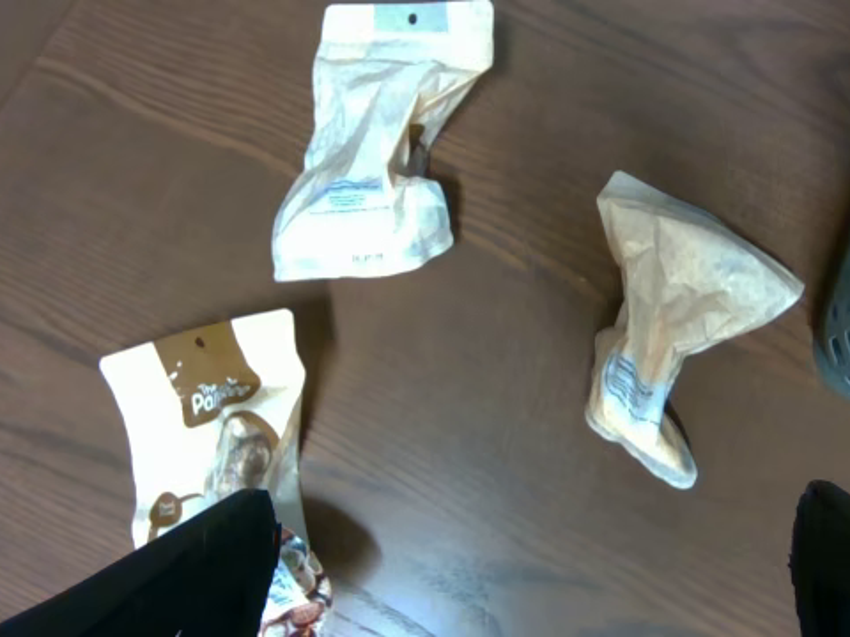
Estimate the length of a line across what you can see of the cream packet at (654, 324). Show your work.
Real size ≈ 17.0 cm
Edges: (595, 430), (714, 219)
Size in the image = √((714 - 595)² + (430 - 219)²) = 242 px
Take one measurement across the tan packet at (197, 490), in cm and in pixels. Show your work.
Real size ≈ 11.2 cm
Edges: (137, 502), (299, 471)
Size in the image = √((299 - 137)² + (502 - 471)²) = 165 px
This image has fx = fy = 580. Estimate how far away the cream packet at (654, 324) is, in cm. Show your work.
Depth = focal length · real size / size in the image = 580 · 17.0 / 242 = 40.7 cm
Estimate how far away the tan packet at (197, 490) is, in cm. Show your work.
Depth = focal length · real size / size in the image = 580 · 11.2 / 165 = 39.4 cm
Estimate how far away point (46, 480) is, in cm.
39.8
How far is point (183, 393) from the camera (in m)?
0.395
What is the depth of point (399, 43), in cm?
43.9
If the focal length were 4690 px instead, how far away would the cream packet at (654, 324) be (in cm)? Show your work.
Depth = focal length · real size / size in the image = 4690 · 17.0 / 242 = 329.5 cm
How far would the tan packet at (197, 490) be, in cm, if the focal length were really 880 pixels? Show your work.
Depth = focal length · real size / size in the image = 880 · 11.2 / 165 = 59.7 cm
